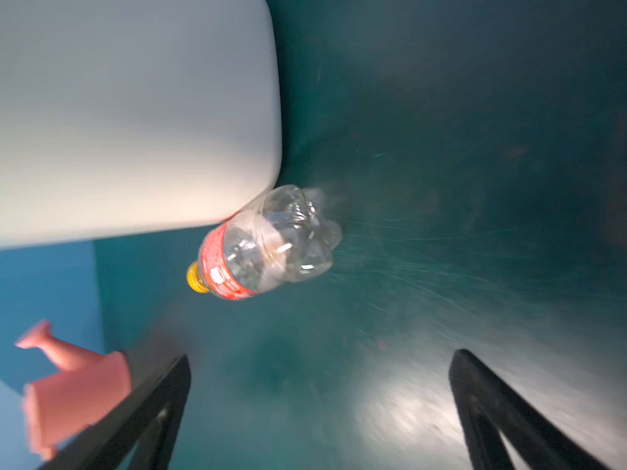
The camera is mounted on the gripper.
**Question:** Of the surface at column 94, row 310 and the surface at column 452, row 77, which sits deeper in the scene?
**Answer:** the surface at column 94, row 310

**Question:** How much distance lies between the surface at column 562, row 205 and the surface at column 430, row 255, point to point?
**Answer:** 6.4 centimeters

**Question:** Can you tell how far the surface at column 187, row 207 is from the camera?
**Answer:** 16.6 centimeters

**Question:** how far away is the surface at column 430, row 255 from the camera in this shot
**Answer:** 16.0 centimeters

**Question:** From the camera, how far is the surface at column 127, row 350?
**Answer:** 47.5 centimeters

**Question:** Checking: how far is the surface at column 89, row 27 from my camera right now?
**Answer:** 10.3 centimeters

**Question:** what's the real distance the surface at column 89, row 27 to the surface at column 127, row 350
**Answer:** 51.4 centimeters

